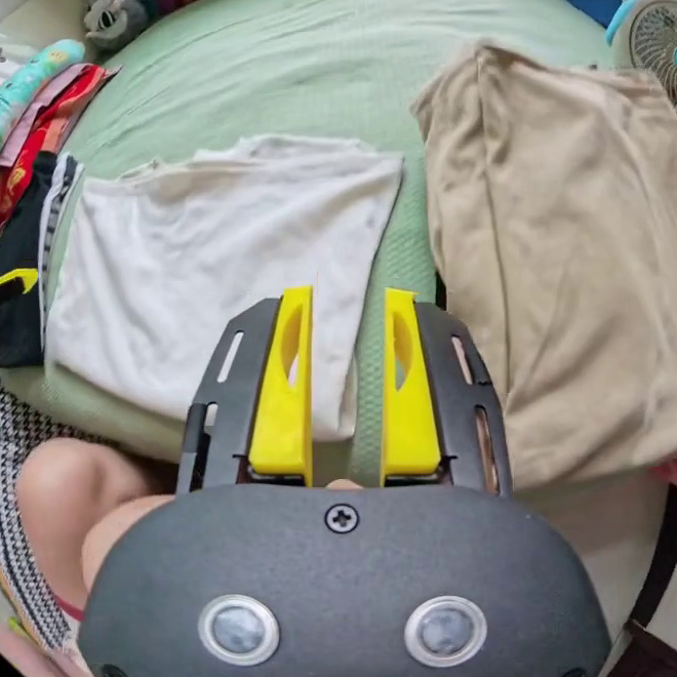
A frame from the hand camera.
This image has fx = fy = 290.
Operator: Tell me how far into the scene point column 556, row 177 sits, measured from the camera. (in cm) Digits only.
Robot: 13.6
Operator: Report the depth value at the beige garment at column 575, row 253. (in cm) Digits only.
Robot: 13.1
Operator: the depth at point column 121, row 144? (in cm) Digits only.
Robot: 38.1
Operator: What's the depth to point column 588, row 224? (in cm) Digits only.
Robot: 12.8
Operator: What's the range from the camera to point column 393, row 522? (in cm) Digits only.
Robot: 4.8
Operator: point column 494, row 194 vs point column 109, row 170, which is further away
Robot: point column 109, row 170
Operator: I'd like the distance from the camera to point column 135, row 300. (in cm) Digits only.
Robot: 30.3
